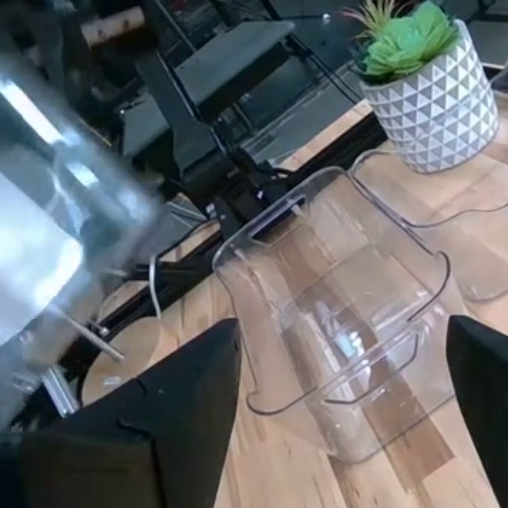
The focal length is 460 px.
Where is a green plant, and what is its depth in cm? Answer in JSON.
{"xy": [404, 40], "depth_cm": 50.2}
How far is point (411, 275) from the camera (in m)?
0.483
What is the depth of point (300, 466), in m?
0.396
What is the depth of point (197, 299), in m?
0.706
